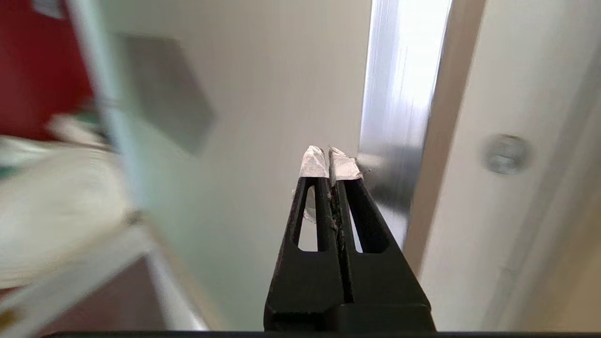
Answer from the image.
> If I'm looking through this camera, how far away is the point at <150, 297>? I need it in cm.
Roughly 65.9 cm from the viewpoint.
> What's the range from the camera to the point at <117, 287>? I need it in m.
It's 0.587 m away.
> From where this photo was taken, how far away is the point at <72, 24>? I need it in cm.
I'd estimate 54.4 cm.
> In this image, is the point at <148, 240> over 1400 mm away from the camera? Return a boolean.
False
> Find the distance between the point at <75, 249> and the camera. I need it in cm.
That's 52.5 cm.
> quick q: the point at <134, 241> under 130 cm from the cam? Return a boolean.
True
